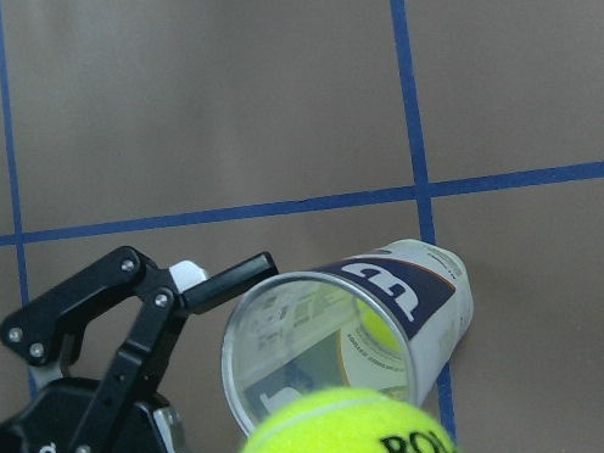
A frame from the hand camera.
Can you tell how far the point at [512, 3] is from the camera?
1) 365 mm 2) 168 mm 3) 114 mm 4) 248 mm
1
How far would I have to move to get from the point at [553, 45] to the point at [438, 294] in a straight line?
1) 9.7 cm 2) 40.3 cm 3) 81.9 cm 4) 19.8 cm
4
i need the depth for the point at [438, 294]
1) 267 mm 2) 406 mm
1
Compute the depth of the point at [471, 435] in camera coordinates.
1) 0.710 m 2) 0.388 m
2
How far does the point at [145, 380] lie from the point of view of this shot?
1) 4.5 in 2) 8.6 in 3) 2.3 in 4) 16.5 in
2
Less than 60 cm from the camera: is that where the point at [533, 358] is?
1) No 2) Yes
2
